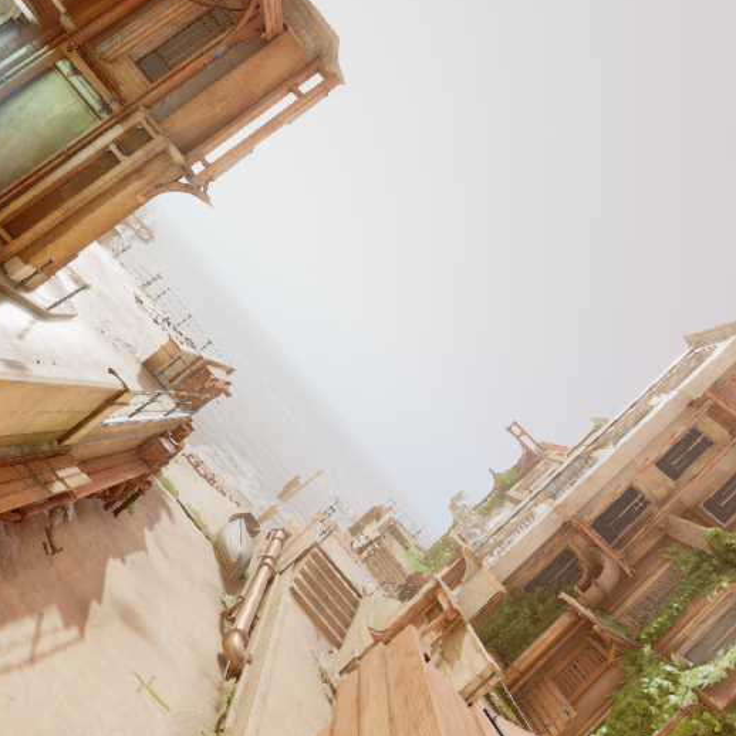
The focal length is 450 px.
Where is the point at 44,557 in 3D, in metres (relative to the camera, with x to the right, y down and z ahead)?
(-6.36, 3.75, 8.96)

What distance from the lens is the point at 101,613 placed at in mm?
9596

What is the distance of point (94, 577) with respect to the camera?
10.1m

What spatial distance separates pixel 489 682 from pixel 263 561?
1097 centimetres

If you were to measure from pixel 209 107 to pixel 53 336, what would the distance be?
20.5 ft

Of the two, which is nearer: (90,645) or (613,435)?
(90,645)

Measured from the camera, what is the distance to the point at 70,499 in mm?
9795

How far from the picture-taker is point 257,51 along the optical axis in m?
10.8

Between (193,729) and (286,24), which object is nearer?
(193,729)

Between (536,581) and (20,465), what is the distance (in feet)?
60.4

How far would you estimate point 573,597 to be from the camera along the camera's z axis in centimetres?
1705

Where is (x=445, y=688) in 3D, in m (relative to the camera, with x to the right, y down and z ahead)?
(0.44, 1.84, 2.56)

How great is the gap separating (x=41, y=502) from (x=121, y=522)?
398 centimetres

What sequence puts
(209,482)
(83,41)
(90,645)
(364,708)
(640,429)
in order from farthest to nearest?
(209,482) → (640,429) → (83,41) → (90,645) → (364,708)

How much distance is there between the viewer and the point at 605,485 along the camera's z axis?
19.0 meters

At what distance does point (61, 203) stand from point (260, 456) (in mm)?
50522

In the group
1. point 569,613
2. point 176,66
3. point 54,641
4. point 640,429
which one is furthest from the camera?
point 640,429

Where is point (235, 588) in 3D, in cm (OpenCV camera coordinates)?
(-515, 861, 1755)

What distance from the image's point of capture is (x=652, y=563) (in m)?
16.4

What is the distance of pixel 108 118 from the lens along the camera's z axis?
10064mm

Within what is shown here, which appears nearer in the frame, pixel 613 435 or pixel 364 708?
pixel 364 708

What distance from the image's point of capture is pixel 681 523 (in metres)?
16.4

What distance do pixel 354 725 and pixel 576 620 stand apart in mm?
16907
